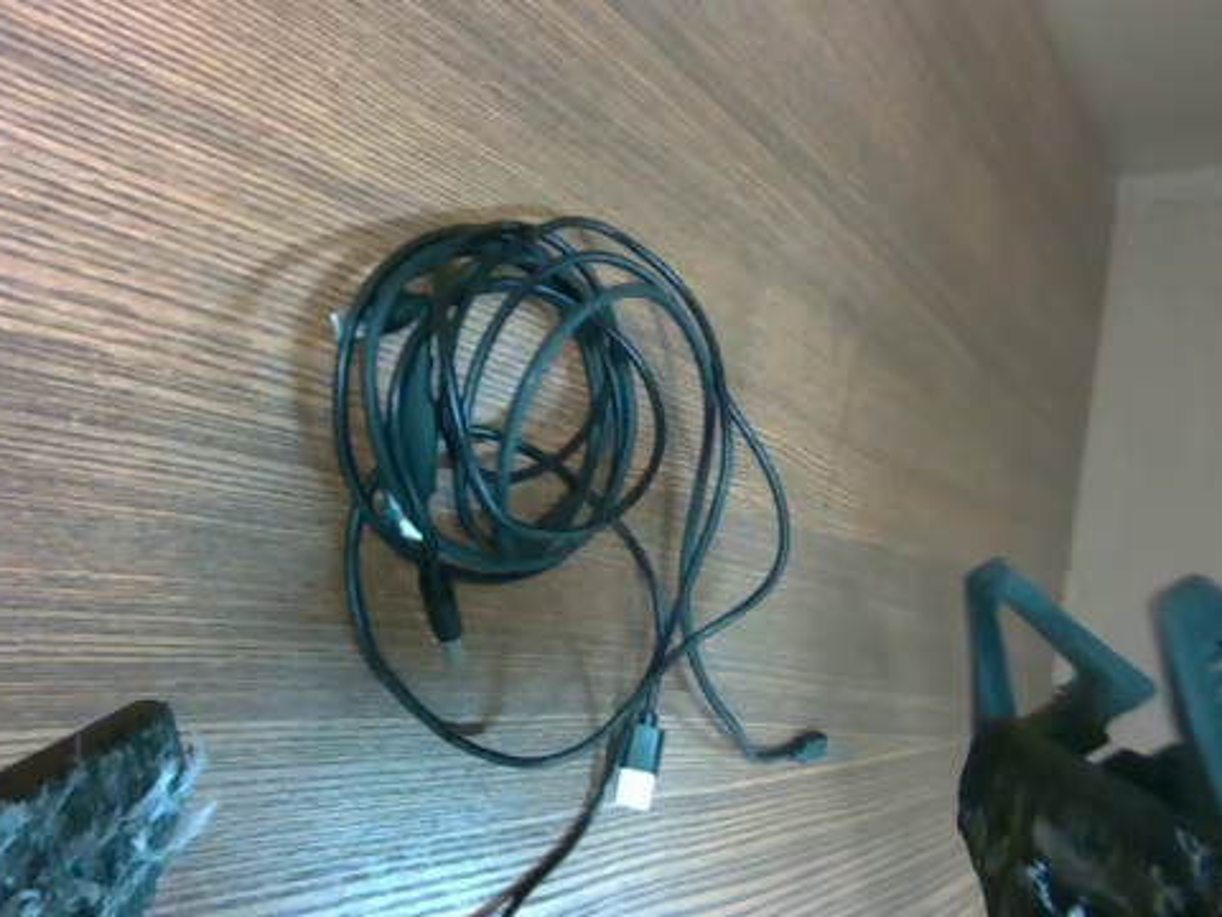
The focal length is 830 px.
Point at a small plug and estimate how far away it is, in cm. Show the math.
Pixel: (642, 755)
Endpoints: (628, 807), (650, 720)
Span in pixels = √((650 - 628)² + (807 - 720)²) = 90 px
Physical span ≈ 3.3 cm
Depth = focal length · physical span / span in pixels = 830 · 3.3 / 90 = 30.4 cm
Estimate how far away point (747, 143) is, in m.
0.335
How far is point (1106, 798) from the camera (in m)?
0.073
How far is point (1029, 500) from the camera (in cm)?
64.0
